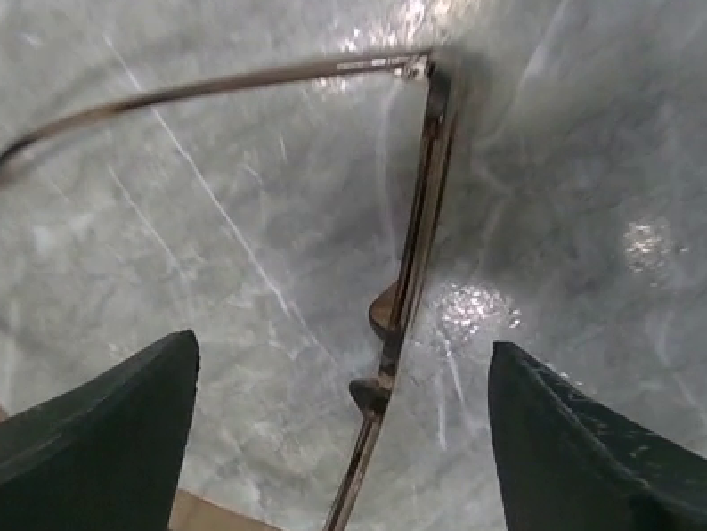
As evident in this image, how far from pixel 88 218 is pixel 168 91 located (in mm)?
48

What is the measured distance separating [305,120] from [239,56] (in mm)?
23

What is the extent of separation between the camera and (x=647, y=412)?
0.596 ft

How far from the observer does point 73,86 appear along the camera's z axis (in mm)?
192

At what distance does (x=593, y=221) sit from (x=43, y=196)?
0.509 ft

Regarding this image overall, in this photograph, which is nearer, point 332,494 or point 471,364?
point 471,364

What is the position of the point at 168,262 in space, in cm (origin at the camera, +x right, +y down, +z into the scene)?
(-5.4, -0.1, 20.4)

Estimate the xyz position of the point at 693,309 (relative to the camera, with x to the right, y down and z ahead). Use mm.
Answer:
(84, 11, 169)

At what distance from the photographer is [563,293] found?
17.7 centimetres

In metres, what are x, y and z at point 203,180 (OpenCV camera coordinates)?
(-0.041, -0.023, 0.192)

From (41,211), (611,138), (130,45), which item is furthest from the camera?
(41,211)

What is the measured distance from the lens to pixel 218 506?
23.2 centimetres

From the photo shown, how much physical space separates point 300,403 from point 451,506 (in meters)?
0.06

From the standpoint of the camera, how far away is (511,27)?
0.520 ft

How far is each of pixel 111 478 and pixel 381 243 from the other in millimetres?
101

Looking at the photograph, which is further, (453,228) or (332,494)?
(332,494)

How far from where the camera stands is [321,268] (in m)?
0.19

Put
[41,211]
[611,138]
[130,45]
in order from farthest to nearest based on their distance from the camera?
[41,211] → [130,45] → [611,138]

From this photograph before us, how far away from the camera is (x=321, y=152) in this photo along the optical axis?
180 mm

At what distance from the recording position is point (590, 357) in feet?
0.59

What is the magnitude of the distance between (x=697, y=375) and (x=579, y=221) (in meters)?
0.05

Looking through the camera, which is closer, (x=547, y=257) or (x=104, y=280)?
(x=547, y=257)

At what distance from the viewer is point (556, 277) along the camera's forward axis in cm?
17.6
